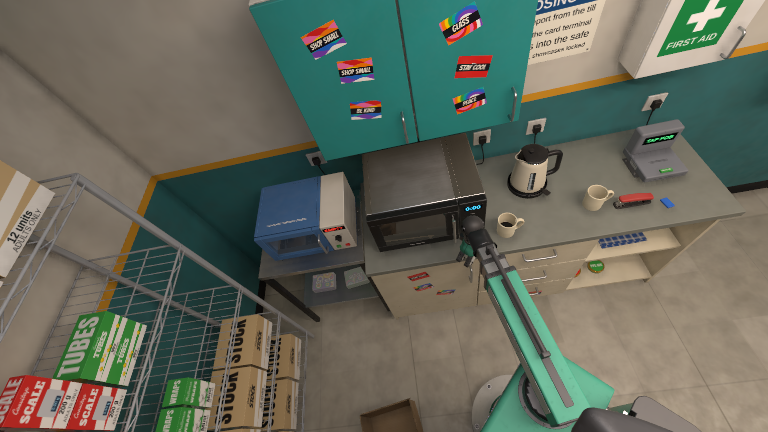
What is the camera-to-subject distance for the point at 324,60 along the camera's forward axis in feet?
3.100

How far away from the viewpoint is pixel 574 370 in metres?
0.983

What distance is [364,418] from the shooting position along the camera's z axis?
1.859 metres

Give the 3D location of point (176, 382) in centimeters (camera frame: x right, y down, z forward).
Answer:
(-74.1, 59.4, 120.0)

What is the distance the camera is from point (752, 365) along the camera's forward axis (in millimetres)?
1778

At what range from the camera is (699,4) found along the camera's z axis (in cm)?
108.4

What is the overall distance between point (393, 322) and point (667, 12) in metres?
2.015

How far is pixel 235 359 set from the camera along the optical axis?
162.0 cm

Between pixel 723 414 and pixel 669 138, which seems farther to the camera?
pixel 723 414

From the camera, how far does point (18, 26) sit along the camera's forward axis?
3.595 feet

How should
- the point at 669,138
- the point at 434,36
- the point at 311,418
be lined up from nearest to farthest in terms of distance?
the point at 434,36 → the point at 669,138 → the point at 311,418

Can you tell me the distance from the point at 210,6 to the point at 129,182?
93.8cm

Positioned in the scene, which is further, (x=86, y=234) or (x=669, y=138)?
(x=669, y=138)

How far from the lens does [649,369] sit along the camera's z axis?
1.857 meters

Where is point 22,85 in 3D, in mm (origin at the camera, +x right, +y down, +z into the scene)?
(-1285, -464, 1195)

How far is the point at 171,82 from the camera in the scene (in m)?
1.299

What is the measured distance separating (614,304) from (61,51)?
114.88 inches

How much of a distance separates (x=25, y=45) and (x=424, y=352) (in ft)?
7.526

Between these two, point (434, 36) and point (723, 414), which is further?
point (723, 414)

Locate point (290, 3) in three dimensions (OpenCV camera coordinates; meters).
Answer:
(-0.228, -0.518, 0.819)

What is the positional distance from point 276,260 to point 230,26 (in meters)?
1.054

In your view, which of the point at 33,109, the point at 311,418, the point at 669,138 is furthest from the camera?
the point at 311,418

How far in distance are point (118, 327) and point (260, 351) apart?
809 millimetres
